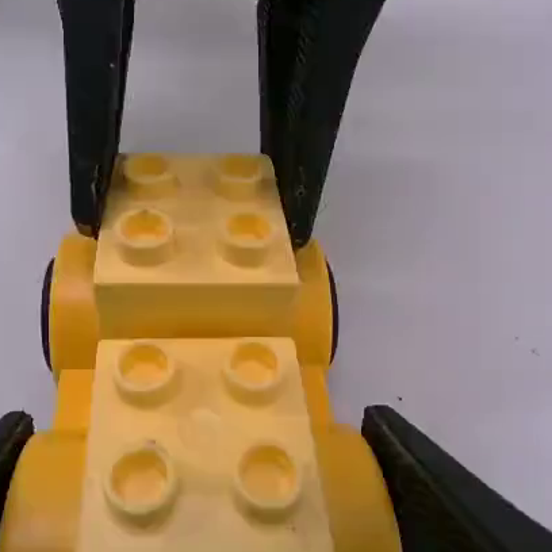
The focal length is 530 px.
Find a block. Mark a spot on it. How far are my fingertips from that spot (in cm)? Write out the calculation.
Where the fingertips would meet: pixel (204, 440), depth: about 9.5 cm
Block: pixel (203, 470), depth: about 7.0 cm
Ahead = object depth - fingertip depth = 7.0 - 9.5 = -2.5 cm
Right of the fingertips: about 0.0 cm
Down from the fingertips: about -0.5 cm
Distance = sqrt(ahead^2 + right^2 + down^2) = sqrt((-2.5)^2 + 0.0^2 + (-0.5)^2) = 2.5 cm
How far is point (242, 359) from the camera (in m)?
0.08
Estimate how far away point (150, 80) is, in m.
0.23
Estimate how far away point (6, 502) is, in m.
0.08
